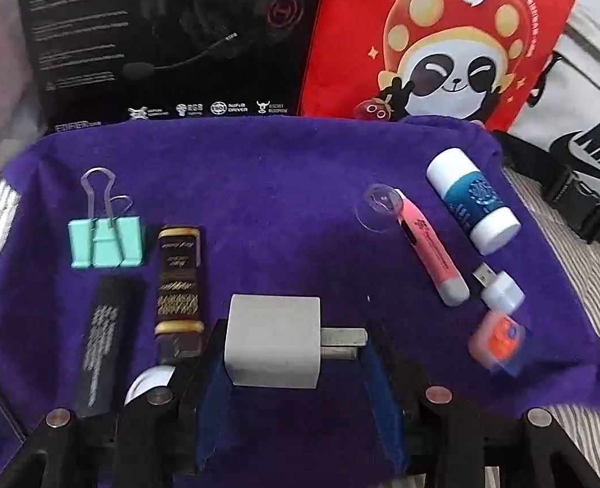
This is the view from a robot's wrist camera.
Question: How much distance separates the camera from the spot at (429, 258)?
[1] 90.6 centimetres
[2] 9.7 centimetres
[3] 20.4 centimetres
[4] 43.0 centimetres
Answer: 3

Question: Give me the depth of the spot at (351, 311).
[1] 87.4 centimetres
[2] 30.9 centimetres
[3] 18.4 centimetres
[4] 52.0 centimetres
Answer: 3

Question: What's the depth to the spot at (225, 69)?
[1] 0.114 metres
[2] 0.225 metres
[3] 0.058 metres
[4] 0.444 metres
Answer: 2

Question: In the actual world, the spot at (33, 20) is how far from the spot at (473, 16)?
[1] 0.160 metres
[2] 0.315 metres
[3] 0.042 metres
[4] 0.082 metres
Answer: 2

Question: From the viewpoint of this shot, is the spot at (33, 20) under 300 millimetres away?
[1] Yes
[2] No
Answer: 1

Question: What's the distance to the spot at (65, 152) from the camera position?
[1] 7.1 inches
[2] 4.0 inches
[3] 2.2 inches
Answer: 1

